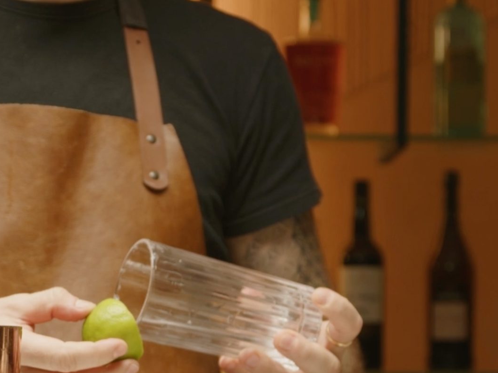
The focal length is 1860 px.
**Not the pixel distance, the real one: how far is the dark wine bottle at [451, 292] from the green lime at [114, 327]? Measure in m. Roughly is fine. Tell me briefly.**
Roughly 1.4m in a straight line.

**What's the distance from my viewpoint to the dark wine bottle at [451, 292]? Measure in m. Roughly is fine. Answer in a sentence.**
Its depth is about 2.8m.

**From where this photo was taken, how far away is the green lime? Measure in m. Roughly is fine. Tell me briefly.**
1.5m or so.

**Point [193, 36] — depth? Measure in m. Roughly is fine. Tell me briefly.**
About 2.0m.

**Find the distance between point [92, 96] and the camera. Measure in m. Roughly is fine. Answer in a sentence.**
It's roughly 1.9m from the lens.

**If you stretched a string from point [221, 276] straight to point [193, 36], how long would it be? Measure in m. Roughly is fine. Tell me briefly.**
0.4m

